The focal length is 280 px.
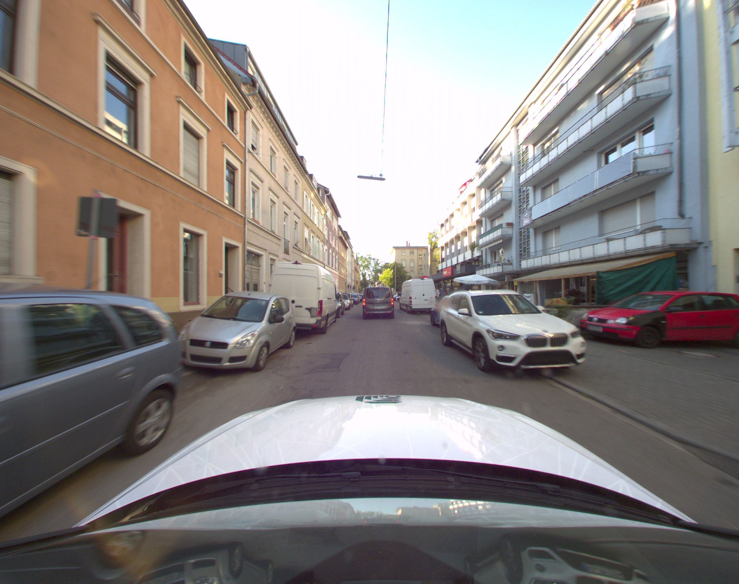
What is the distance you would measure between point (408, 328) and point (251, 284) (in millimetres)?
8385

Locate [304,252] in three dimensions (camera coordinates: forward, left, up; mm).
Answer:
(23538, 5967, 3208)

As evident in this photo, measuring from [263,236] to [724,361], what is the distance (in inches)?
664

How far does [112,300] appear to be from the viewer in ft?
8.23

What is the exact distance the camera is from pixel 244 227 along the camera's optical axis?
510 inches

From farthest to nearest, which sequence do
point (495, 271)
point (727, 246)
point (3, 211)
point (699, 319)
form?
point (495, 271)
point (727, 246)
point (699, 319)
point (3, 211)

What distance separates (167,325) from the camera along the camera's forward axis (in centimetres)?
306

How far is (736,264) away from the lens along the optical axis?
8.28 m

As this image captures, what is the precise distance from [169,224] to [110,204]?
4583 millimetres

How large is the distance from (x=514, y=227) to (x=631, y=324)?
1542 cm

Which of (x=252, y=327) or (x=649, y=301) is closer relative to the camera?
(x=252, y=327)

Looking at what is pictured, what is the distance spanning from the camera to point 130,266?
7.36 metres

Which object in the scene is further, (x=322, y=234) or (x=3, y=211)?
(x=322, y=234)

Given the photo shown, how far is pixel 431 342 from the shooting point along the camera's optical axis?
856 centimetres

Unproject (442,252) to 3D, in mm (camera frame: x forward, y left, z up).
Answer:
(67303, -16375, 9078)

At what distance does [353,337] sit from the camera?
9.70 meters

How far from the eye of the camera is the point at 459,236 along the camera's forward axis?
5540cm

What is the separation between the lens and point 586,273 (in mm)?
10007

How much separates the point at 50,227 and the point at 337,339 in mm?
7021

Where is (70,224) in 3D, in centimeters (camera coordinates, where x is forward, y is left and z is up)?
(558, 614, 131)

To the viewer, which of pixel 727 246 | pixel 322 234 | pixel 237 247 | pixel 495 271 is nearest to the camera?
pixel 727 246

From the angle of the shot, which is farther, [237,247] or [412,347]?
[237,247]

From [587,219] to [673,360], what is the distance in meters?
10.7
